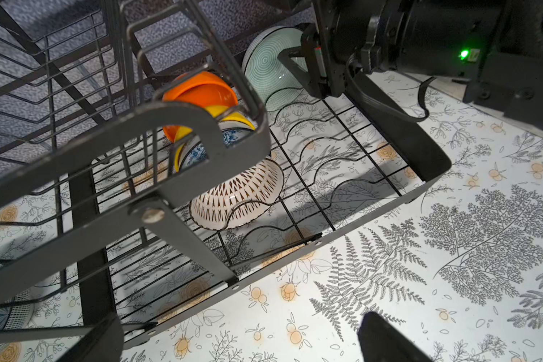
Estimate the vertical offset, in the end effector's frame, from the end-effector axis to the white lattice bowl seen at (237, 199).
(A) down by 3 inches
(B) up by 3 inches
(A) down by 3 inches
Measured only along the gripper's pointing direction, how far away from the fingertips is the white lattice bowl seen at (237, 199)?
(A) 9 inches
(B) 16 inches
(A) 9 inches
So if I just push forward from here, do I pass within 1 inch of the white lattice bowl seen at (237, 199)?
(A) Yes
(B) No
(B) No
